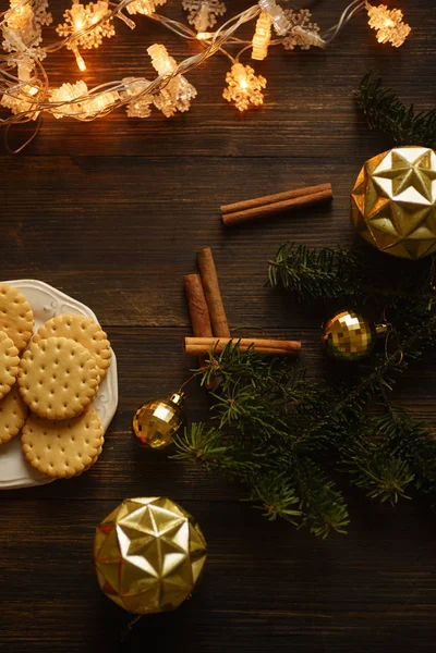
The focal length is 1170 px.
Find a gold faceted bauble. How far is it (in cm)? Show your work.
Position in the image: (148, 555)
Edges: (141, 614), (156, 497)
Apparent span = √((156 − 141)² + (614 − 497)²) = 118 px
Physical span ≈ 7.6 cm
Depth = focal length × physical span ÷ apparent span = 1170 × 7.6 ÷ 118 = 75.4 cm
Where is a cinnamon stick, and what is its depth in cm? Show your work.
Position in the image: (243, 344)
Edges: (184, 344), (300, 347)
Apparent span = √((300 − 184)² + (347 − 344)²) = 116 px
Physical span ≈ 8.2 cm
Depth = focal length × physical span ÷ apparent span = 1170 × 8.2 ÷ 116 = 82.7 cm
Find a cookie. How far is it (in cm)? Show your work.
Position in the image: (58, 378)
Edges: (49, 337), (67, 418)
Apparent span = √((67 − 49)² + (418 − 337)²) = 83 px
Physical span ≈ 5.8 cm
Depth = focal length × physical span ÷ apparent span = 1170 × 5.8 ÷ 83 = 81.8 cm
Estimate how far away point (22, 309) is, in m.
0.833
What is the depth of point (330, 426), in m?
0.814
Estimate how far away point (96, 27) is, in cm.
86.6
